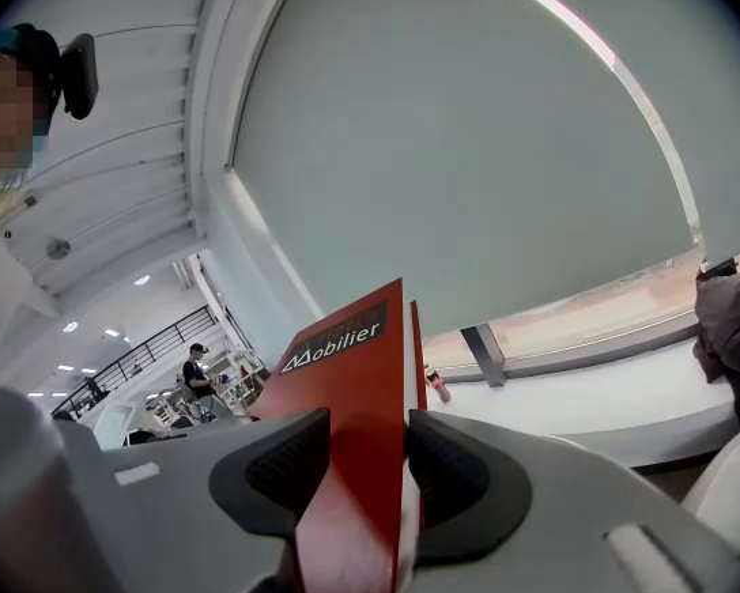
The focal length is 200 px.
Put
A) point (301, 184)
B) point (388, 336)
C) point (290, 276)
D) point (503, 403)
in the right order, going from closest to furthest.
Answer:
1. point (388, 336)
2. point (503, 403)
3. point (301, 184)
4. point (290, 276)

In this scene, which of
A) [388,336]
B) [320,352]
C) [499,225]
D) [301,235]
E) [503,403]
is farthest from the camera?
[301,235]

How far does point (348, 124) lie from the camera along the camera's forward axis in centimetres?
69.0

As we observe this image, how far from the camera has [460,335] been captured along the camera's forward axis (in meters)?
1.046

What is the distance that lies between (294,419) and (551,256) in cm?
70.3

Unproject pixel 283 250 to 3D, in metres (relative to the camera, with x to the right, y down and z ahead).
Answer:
(-0.630, -0.337, 1.433)

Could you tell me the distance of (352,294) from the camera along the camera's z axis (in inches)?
44.96

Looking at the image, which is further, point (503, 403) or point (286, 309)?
point (286, 309)

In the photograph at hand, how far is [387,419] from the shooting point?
0.105 m

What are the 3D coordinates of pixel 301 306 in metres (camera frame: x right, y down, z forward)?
(-0.489, 0.071, 1.425)

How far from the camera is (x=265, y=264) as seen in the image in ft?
4.488

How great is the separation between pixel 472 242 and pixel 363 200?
0.467 m

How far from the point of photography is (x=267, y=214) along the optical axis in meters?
1.361

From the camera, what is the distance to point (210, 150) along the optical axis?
115.8cm

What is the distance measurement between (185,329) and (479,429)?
6.318m

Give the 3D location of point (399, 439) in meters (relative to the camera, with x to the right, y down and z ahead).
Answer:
(0.016, 0.076, 0.095)

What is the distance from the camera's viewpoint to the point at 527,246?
51.7 centimetres

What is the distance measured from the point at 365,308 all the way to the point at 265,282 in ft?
4.499

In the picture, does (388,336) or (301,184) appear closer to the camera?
(388,336)

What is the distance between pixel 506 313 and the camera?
62.8 cm

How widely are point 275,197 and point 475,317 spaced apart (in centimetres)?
132.5

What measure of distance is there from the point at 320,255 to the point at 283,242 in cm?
41.1

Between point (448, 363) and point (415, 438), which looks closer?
point (415, 438)
